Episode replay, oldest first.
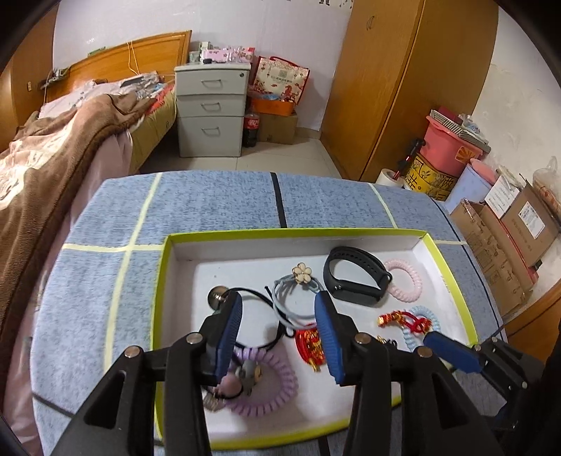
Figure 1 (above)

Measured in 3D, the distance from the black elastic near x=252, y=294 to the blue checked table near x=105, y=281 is 137 millimeters.
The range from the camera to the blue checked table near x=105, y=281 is 147 millimeters.
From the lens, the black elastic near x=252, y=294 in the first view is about 169 millimeters away.
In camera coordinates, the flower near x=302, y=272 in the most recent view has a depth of 174 millimeters.
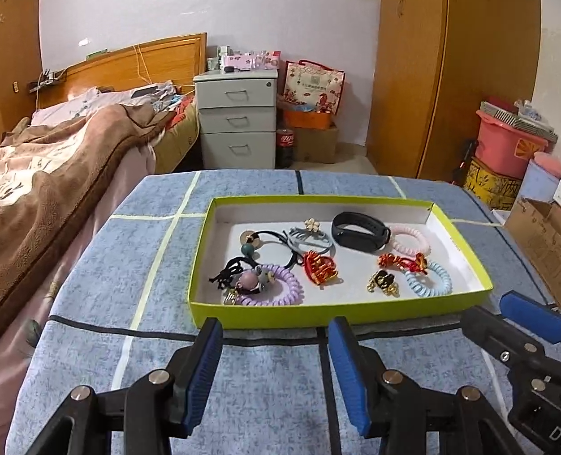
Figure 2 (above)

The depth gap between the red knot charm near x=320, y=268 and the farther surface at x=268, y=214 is 65 millimeters.
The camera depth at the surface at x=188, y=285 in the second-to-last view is 164 millimeters.
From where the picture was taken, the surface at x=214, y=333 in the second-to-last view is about 80 millimeters away.
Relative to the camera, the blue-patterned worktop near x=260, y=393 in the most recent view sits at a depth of 163 millimeters.
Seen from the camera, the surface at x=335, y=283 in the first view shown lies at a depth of 169 millimeters.
